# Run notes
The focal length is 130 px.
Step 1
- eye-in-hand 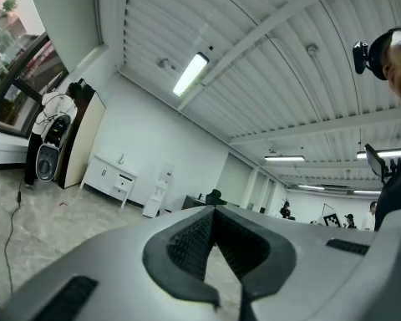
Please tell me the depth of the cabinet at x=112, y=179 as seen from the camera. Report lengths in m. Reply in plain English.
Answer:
Relative to the camera, the cabinet at x=112, y=179 sits at a depth of 2.47 m.
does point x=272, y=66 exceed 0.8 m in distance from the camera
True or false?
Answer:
true
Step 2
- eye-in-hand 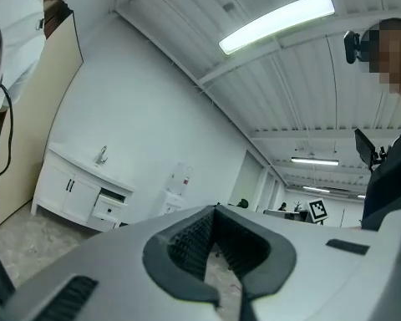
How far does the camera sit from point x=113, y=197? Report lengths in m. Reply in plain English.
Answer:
The camera depth at point x=113, y=197 is 1.30 m.
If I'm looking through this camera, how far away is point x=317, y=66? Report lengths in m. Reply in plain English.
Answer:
The photo places point x=317, y=66 at a depth of 0.95 m.
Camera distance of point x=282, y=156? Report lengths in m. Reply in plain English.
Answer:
Point x=282, y=156 is at a depth of 3.81 m.
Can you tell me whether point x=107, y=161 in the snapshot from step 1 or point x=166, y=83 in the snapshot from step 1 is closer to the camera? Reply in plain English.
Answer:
Checking point x=107, y=161 in the snapshot from step 1 against point x=166, y=83 in the snapshot from step 1, the one with less depth is point x=107, y=161 in the snapshot from step 1.
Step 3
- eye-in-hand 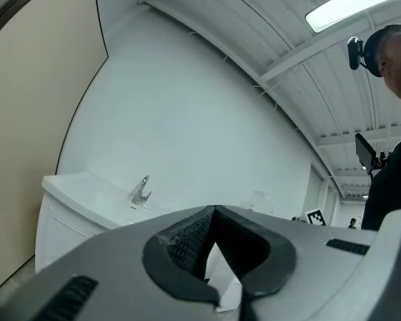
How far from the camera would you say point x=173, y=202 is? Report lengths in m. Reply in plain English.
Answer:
Point x=173, y=202 appears at a camera distance of 1.19 m.
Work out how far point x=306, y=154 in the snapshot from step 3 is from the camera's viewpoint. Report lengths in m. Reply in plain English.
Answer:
In camera coordinates, point x=306, y=154 in the snapshot from step 3 has a depth of 2.30 m.
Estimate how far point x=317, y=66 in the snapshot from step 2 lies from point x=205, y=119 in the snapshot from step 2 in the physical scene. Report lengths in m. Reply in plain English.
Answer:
In the real scene, point x=205, y=119 in the snapshot from step 2 and point x=317, y=66 in the snapshot from step 2 are separated by 2.15 m, point to point.
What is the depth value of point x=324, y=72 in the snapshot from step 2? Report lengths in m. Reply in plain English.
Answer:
The camera depth at point x=324, y=72 in the snapshot from step 2 is 0.96 m.
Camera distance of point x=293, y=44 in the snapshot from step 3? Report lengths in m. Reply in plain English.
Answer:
Relative to the camera, point x=293, y=44 in the snapshot from step 3 sits at a depth of 0.90 m.
